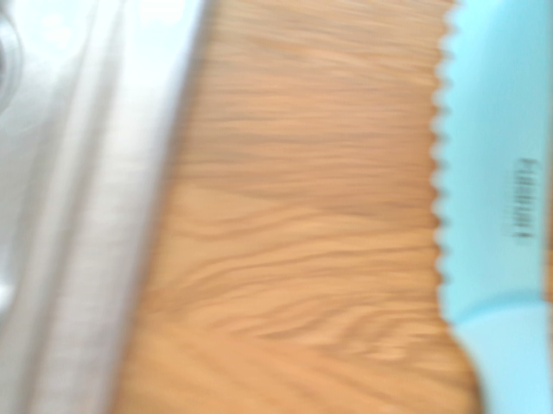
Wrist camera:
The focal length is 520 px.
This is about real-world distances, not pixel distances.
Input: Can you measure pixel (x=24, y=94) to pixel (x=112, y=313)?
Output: 3 inches
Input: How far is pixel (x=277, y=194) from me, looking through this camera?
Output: 7 inches
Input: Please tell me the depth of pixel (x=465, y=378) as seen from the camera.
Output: 7 inches
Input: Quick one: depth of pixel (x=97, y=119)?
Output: 7 inches
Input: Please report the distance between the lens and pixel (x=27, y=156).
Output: 7 inches
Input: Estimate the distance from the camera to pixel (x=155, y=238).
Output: 7 inches
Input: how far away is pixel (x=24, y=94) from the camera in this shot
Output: 7 inches
